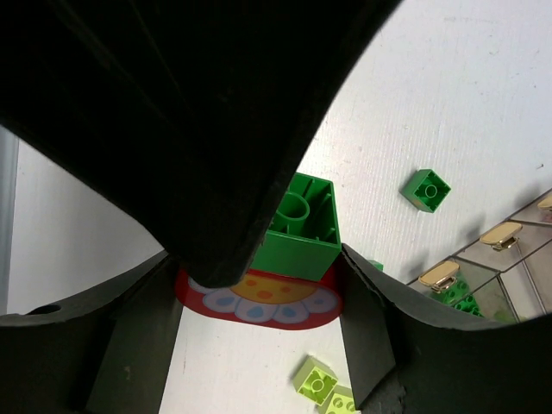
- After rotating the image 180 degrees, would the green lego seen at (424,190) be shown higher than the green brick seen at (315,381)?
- no
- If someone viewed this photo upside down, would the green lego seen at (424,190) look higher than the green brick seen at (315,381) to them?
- no
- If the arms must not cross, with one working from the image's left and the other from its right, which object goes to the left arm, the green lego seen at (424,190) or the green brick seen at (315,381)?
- the green brick
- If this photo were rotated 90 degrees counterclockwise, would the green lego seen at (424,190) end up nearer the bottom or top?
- top
